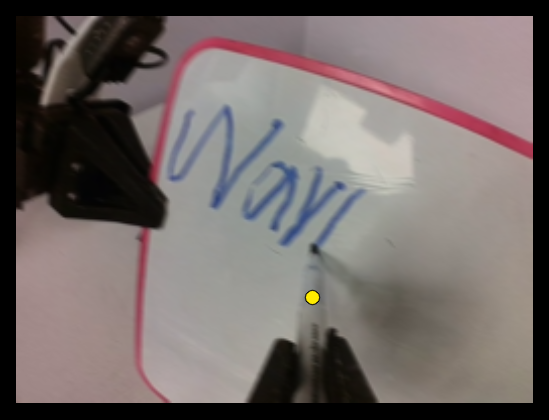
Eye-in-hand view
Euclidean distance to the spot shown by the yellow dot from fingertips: 2.2 centimeters
